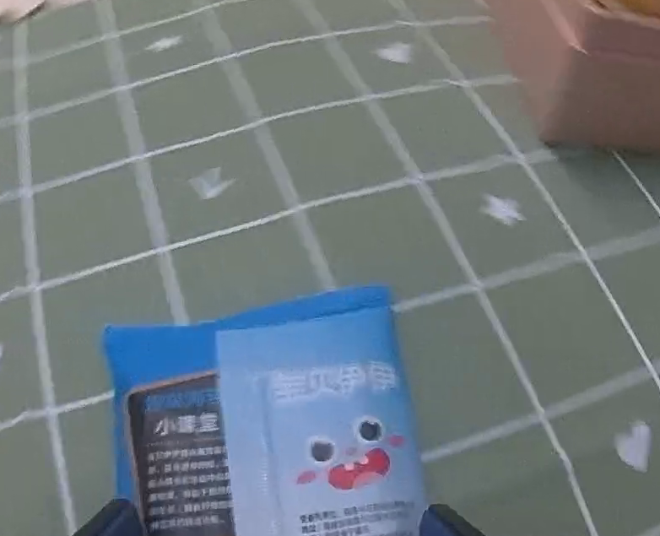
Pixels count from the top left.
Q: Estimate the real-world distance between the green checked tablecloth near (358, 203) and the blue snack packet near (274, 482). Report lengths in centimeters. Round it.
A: 12 centimeters
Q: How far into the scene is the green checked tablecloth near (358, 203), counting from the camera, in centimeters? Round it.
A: 23 centimeters
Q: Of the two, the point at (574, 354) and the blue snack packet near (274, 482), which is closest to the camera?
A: The blue snack packet near (274, 482)
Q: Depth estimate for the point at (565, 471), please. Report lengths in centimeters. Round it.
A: 17 centimeters
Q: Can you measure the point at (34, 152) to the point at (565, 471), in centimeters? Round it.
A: 23 centimeters
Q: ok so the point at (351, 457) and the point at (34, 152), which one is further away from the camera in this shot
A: The point at (34, 152)
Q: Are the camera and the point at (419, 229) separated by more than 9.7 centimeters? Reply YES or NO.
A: YES
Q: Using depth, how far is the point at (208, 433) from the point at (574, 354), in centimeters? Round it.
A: 12 centimeters
